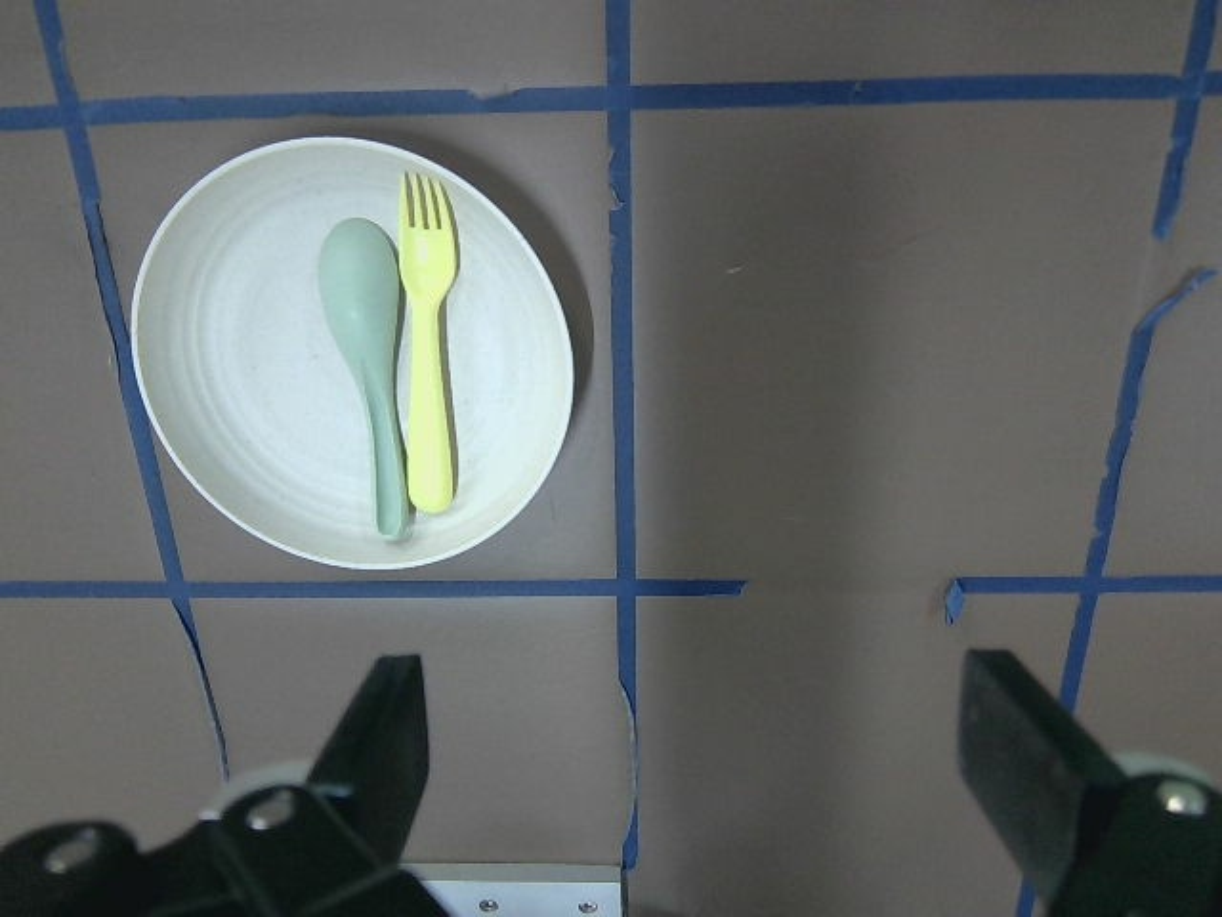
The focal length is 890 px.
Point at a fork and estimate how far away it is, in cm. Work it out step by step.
Pixel: (426, 218)
Opposite edges: (428, 176), (428, 511)
Size in the image = 511 − 176 = 335 px
Physical size ≈ 15.4 cm
Depth = focal length × physical size ÷ size in the image = 890 × 15.4 ÷ 335 = 40.9 cm
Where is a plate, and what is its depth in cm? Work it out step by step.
Pixel: (249, 390)
Opposite edges: (134, 353), (569, 353)
Size in the image = 569 − 134 = 435 px
Physical size ≈ 19.3 cm
Depth = focal length × physical size ÷ size in the image = 890 × 19.3 ÷ 435 = 39.5 cm
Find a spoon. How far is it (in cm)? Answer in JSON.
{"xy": [358, 272], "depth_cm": 39.3}
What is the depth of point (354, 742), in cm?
11.5
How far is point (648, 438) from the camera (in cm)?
43.4
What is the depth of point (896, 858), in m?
0.53
